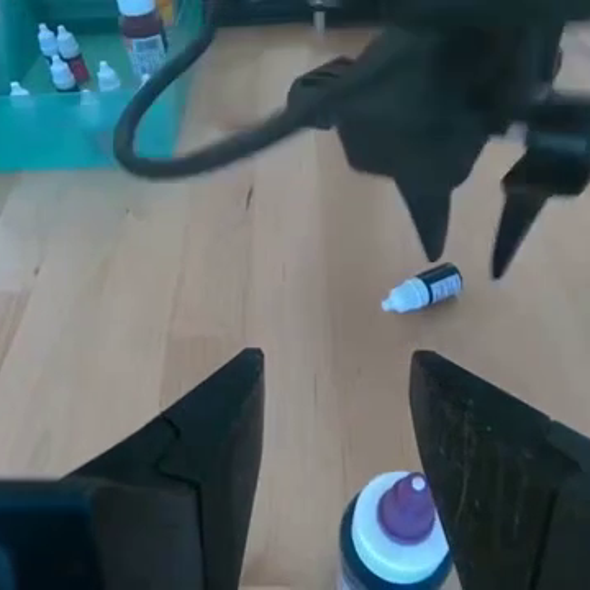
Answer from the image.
Prompt: What move in the gripper's own frame would carry the fingertips to the white cap near (x=105, y=74)? No need to be exact. Don't use digits.
Response: left sixteen centimetres, up seven centimetres, forward thirty-seven centimetres

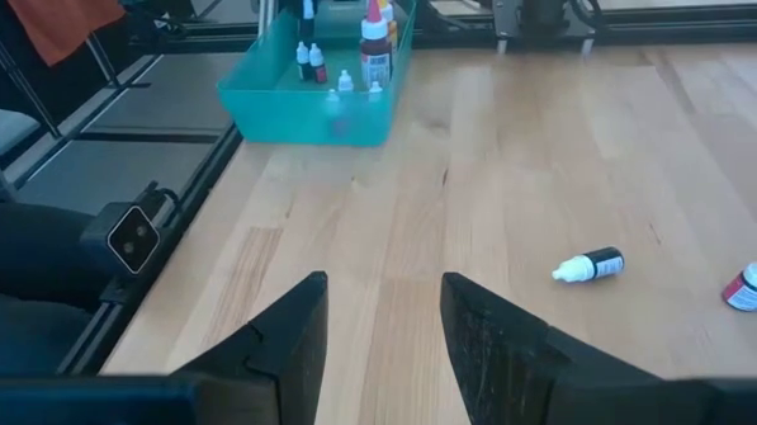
Prompt: What move in the gripper's own frame would carry the fingertips to the translucent green tray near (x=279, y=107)? No need to be exact. Don't use digits.
Response: left eight centimetres, up two centimetres, forward thirty-four centimetres

